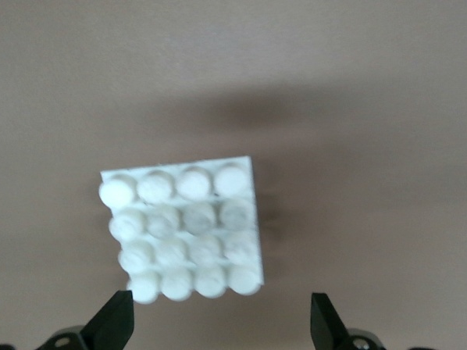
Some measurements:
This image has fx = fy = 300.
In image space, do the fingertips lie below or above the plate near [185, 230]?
Below.
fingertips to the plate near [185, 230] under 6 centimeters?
No.
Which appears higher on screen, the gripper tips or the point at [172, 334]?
The gripper tips.
